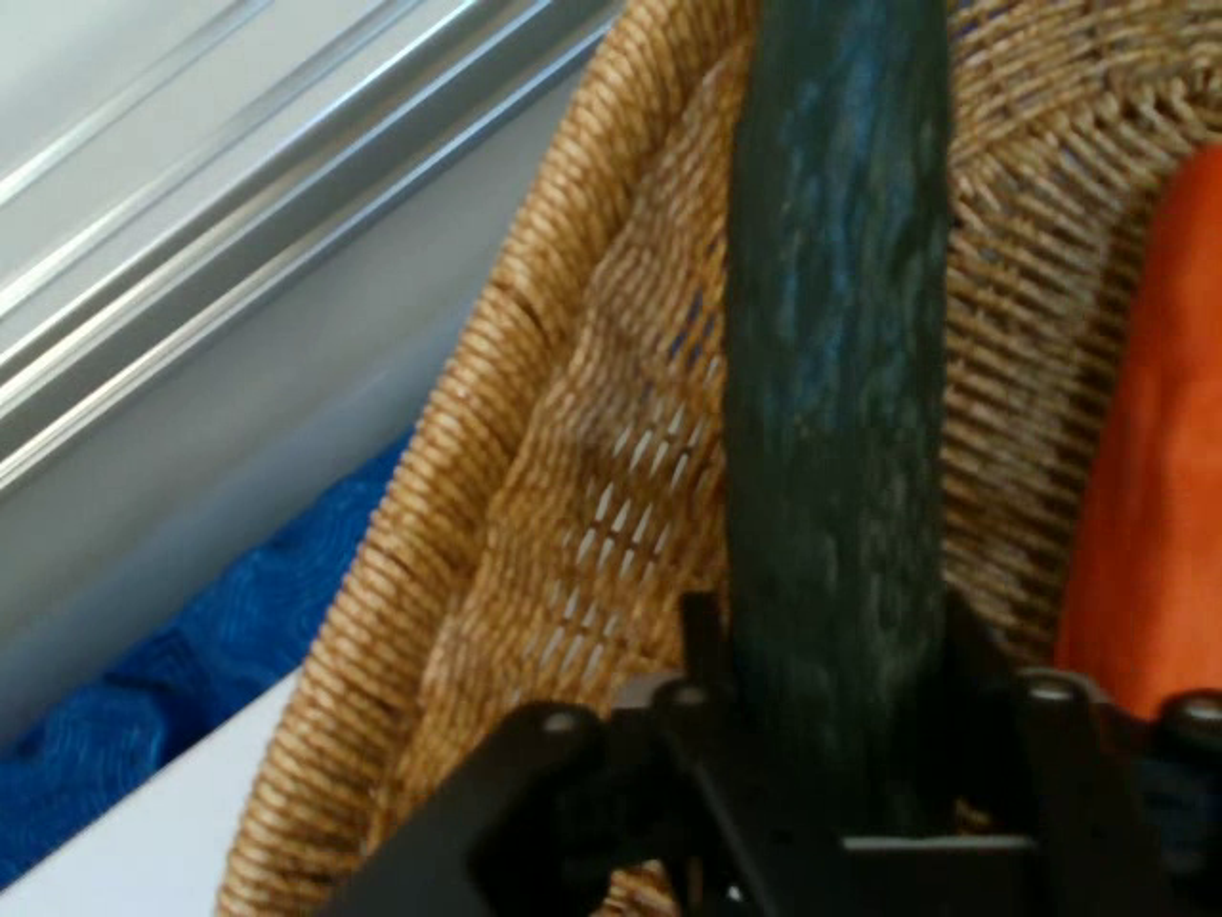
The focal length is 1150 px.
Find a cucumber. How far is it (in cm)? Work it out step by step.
Pixel: (839, 342)
Opposite edges: (724, 412), (942, 416)
Apparent size = √((942 − 724)² + (416 − 412)²) = 218 px
Real size ≈ 2.7 cm
Depth = focal length × real size ÷ apparent size = 1150 × 2.7 ÷ 218 = 14.2 cm
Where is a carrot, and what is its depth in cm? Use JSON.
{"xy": [1156, 478], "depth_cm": 21.3}
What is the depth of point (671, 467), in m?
0.226
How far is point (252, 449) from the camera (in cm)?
46.6
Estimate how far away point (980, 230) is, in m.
0.242
